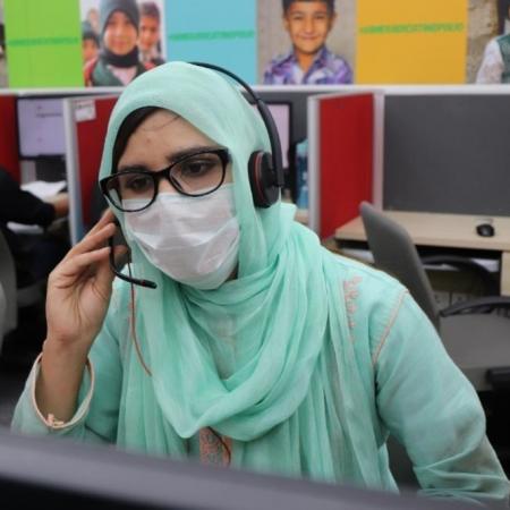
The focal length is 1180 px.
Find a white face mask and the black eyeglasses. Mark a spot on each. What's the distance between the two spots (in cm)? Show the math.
White face mask: at (189, 236), depth: about 125.5 cm
Black eyeglasses: at (177, 173), depth: about 122.2 cm
Gap across the image: about 6.5 cm
Depth gap = 125.5 - 122.2 = 3.3 cm
Total distance = sqrt(gap across the image^2 + depth gap^2) = sqrt(6.5^2 + 3.3^2) = 7.3 cm
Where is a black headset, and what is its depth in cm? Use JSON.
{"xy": [256, 167], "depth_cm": 124.0}
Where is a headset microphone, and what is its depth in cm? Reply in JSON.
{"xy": [125, 275], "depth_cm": 127.0}
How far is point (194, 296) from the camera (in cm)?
128.0
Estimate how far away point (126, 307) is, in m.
1.32
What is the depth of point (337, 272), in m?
1.27
